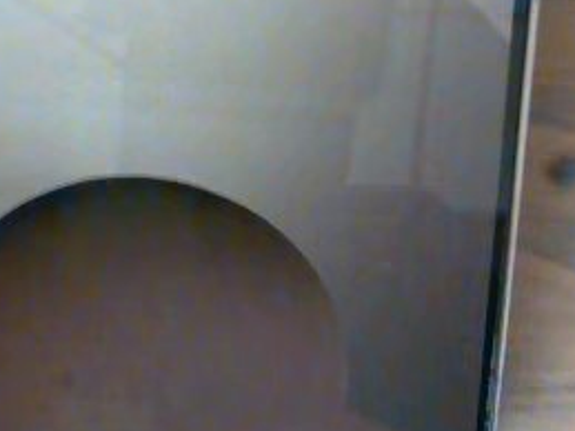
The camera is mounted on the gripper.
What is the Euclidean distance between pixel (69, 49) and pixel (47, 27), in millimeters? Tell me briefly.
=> The vector from pixel (69, 49) to pixel (47, 27) has a length of 3mm.
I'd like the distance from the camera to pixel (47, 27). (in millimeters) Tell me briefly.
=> Pixel (47, 27) sits 73mm from the camera.
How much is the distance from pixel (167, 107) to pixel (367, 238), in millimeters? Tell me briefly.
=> Going straight from pixel (167, 107) to pixel (367, 238) covers 27mm.
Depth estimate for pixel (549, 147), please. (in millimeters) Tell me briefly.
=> Along the camera's viewing axis, pixel (549, 147) is 86mm out.
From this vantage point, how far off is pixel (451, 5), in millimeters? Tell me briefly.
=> The distance from the camera to pixel (451, 5) is 79mm.
